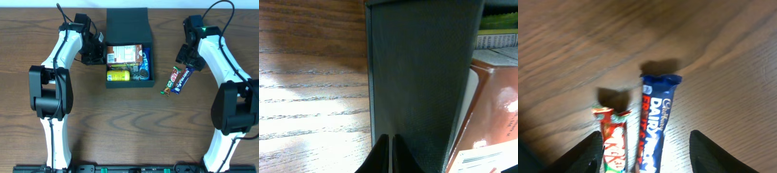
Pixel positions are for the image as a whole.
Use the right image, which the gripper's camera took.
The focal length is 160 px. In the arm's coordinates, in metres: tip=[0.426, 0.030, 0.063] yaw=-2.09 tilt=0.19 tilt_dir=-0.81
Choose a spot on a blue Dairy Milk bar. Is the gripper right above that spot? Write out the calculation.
Blue Dairy Milk bar: pixel (655, 115)
Spot straight below the gripper: (641, 106)
Offset right in the image ≈ 0.013 m
Offset up in the image ≈ -0.007 m
Image right, in the arm's axes = (cos(yaw), sin(yaw)) = (cos(-2.09), sin(-2.09)) = (-0.496, -0.868)
Image up, in the arm's axes = (-sin(yaw), cos(yaw)) = (0.868, -0.496)
Move = offset right × image right + offset up × image up = 0.013 × (-0.496, -0.868) + (-0.007) × (0.868, -0.496) = (-0.013, -0.008) m
Goal = tip + move = (0.426, 0.030) + (-0.013, -0.008) = (0.413, 0.022) m
Distance to move = √((-0.013)² + (-0.008)²) = 0.015 m
Lined up (within 0.02 m)? 0.015 < 0.02, so yes
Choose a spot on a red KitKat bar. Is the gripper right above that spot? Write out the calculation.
Red KitKat bar: pixel (614, 143)
Spot straight below the gripper: (641, 106)
Offset right in the image ≈ -0.027 m
Offset up in the image ≈ -0.039 m
Image right, in the arm's axes = (cos(yaw), sin(yaw)) = (cos(-2.09), sin(-2.09)) = (-0.496, -0.868)
Image up, in the arm's axes = (-sin(yaw), cos(yaw)) = (0.868, -0.496)
Move = offset right × image right + offset up × image up = -0.027 × (-0.496, -0.868) + (-0.039) × (0.868, -0.496) = (-0.020, 0.043) m
Goal = tip + move = (0.426, 0.030) + (-0.020, 0.043) = (0.406, 0.073) m
Distance to move = √((-0.020)² + 0.043²) = 0.047 m
Lined up (within 0.02 m)? 0.047 ≥ 0.02, so no
